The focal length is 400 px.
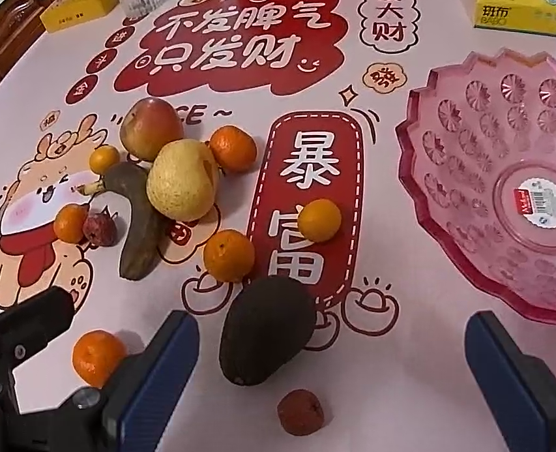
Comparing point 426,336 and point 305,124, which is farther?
point 305,124

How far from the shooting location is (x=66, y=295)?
0.473 feet

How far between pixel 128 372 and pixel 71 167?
0.423 meters

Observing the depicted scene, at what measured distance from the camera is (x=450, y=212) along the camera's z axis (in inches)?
10.60

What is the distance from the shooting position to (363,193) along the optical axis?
1.119 feet

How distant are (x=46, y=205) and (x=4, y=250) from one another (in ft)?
0.261

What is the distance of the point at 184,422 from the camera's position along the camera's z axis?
269mm

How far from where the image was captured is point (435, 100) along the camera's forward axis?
0.997 ft

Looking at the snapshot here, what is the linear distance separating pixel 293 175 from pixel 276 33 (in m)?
0.255

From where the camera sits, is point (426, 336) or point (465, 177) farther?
point (465, 177)

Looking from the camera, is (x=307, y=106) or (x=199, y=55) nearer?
(x=307, y=106)

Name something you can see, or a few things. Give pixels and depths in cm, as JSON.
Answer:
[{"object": "avocado", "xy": [264, 329], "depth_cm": 24.5}, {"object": "small red lychee", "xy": [302, 410], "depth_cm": 23.8}, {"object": "empty pink bowl", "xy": [545, 188], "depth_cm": 30.0}]

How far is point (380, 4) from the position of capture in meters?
0.502

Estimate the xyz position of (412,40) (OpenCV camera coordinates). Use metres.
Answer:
(0.165, -0.235, 0.444)

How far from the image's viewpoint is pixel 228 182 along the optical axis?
1.235 ft

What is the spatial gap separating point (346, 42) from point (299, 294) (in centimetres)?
35.3

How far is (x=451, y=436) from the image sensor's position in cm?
22.7

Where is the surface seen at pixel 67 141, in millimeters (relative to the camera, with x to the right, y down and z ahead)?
(-284, -106, 470)
